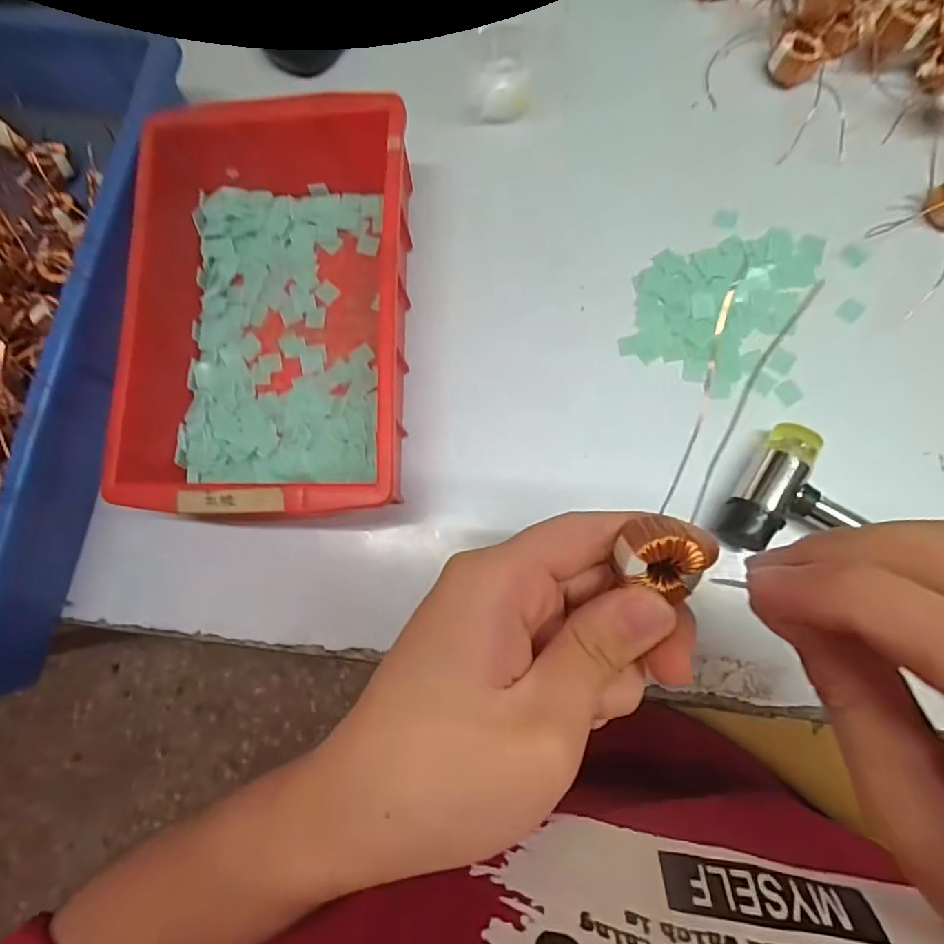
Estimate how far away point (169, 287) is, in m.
0.241
